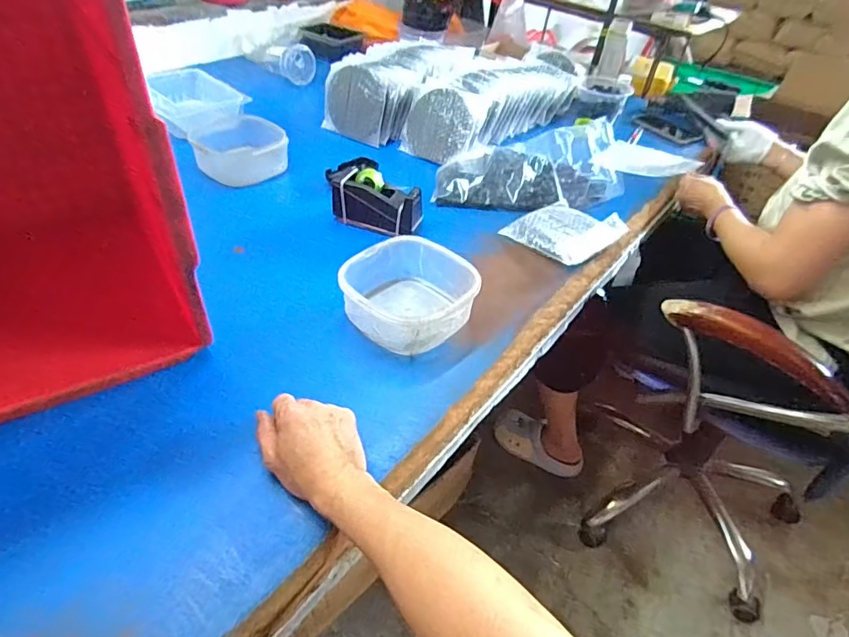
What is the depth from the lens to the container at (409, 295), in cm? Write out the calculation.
Opposite edges: (338, 286), (481, 286)
Real span across the line of sight ≈ 19.7 cm
Span in pixels = 481 - 338 = 143 px
Focal length ≈ 490 px
Depth = focal length · real span / span in pixels = 490 · 19.7 / 143 = 67.5 cm
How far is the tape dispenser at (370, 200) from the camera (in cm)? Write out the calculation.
Opposite edges: (325, 178), (422, 206)
Real span across the line of sight ≈ 16.9 cm
Span in pixels = √((422 - 325)² + (206 - 178)²) = 101 px
Depth = focal length · real span / span in pixels = 490 · 16.9 / 101 = 82.0 cm
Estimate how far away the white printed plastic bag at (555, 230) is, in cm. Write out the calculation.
Opposite edges: (498, 233), (628, 229)
Real span across the line of sight ≈ 22.4 cm
Span in pixels = √((628 - 498)² + (233 - 229)²) = 130 px
Depth = focal length · real span / span in pixels = 490 · 22.4 / 130 = 84.4 cm
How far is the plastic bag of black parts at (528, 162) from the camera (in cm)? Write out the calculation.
Opposite edges: (435, 182), (613, 141)
Real span across the line of sight ≈ 35.0 cm
Span in pixels = √((613 - 435)² + (182 - 141)²) = 183 px
Depth = focal length · real span / span in pixels = 490 · 35.0 / 183 = 93.7 cm
